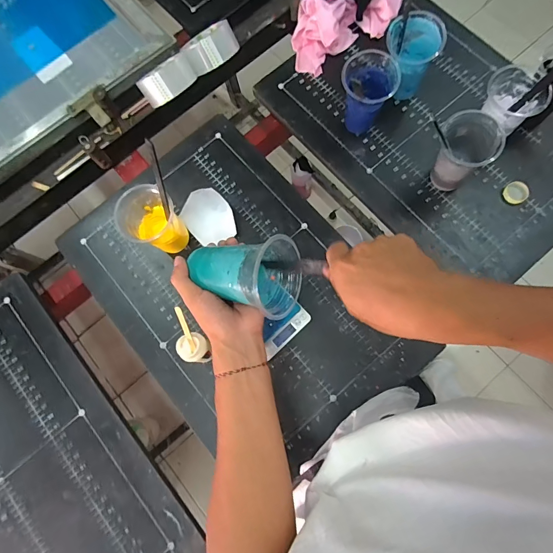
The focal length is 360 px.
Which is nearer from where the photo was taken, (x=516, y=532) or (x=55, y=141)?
(x=516, y=532)

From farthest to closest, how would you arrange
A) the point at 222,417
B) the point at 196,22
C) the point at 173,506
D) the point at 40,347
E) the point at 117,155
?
the point at 196,22
the point at 117,155
the point at 40,347
the point at 173,506
the point at 222,417

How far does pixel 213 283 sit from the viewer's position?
394 mm

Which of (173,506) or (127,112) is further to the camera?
(127,112)

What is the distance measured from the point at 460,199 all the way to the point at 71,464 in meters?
0.778

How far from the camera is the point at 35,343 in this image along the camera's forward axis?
61.8 centimetres

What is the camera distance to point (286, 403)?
55.8 cm

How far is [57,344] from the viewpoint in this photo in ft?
2.017

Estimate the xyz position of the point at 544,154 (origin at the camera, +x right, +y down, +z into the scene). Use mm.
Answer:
(472, -214, 616)

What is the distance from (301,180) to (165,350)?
37.70 inches

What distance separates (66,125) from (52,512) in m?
0.666

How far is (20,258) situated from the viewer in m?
1.408

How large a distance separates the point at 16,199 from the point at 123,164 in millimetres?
206

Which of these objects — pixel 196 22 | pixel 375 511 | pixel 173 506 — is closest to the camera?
pixel 375 511

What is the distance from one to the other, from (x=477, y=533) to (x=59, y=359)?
627mm

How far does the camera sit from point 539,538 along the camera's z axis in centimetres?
20.1

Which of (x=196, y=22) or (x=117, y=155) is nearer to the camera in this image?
(x=117, y=155)

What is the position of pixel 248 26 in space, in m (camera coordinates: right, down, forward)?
(-0.057, -0.515, 0.753)

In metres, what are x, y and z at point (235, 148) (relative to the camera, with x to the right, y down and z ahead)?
(-0.077, -0.241, 0.680)

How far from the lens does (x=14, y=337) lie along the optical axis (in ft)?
2.044

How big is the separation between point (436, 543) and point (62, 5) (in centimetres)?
110.4

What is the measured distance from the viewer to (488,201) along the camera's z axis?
0.602 meters

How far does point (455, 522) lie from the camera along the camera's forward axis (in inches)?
9.72
